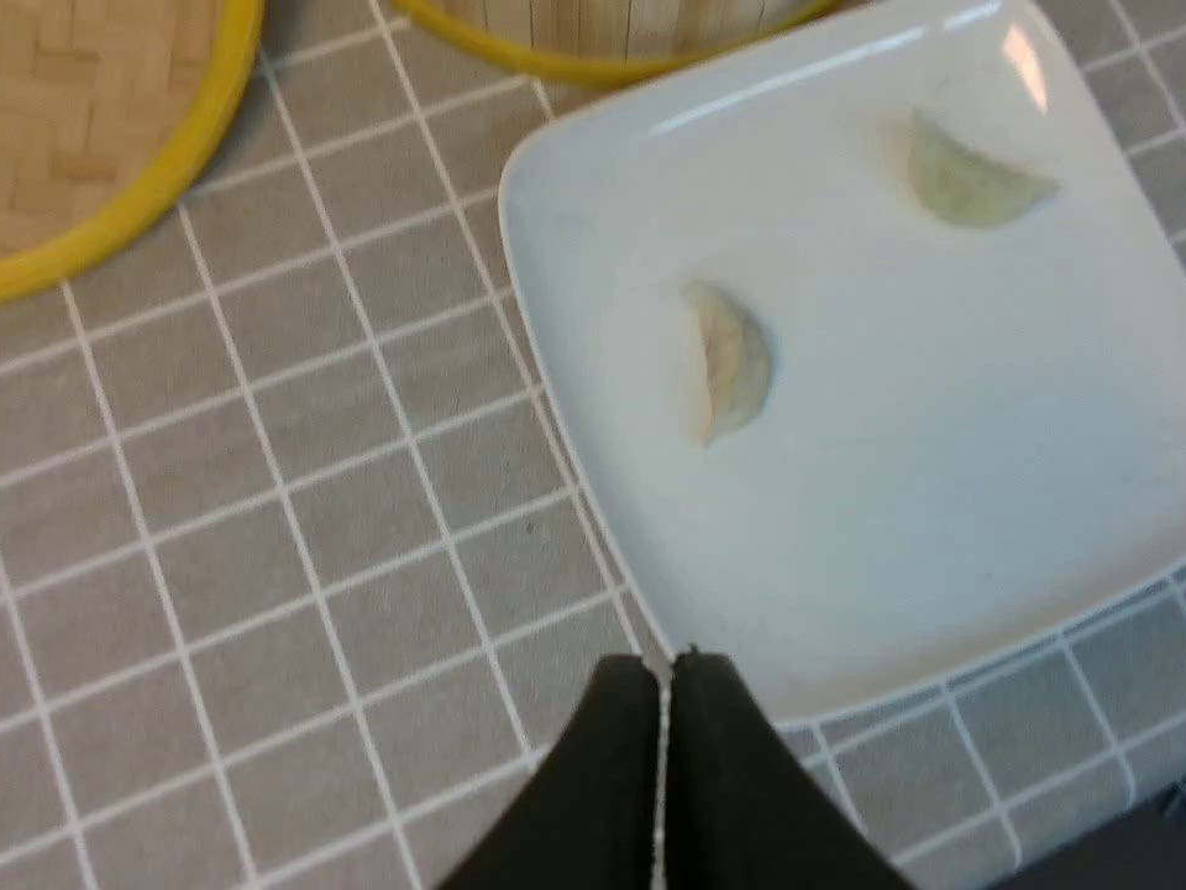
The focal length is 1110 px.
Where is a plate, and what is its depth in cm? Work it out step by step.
Position in the image: (998, 455)
Endpoints: (743, 51), (1009, 649)
Size in the image = √((1009 − 743)² + (649 − 51)²) = 654 px
Real size ≈ 24.3 cm
Distance from the camera = focal length × real size / size in the image = 1110 × 24.3 / 654 = 41.2 cm
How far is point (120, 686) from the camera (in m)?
0.376
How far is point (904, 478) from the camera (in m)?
0.408
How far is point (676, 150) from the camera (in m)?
0.429
